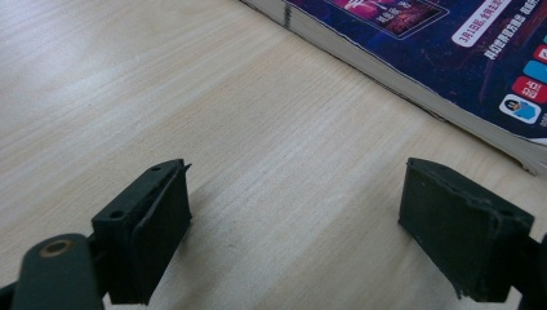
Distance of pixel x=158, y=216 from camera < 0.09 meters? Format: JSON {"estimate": true}
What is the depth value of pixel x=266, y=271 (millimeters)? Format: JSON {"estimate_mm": 94}
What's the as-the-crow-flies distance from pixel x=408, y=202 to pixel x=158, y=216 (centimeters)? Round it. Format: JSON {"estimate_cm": 7}
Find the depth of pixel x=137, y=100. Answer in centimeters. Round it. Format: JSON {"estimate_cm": 13}
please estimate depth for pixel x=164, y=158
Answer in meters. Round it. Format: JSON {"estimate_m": 0.11}
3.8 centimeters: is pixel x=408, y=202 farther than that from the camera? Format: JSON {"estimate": true}
